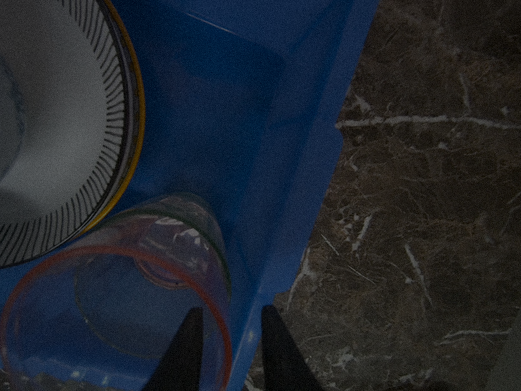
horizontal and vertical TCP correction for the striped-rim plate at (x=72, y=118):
Left by 11.0 centimeters and up by 6.2 centimeters.
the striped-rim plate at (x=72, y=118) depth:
15.3 centimeters.
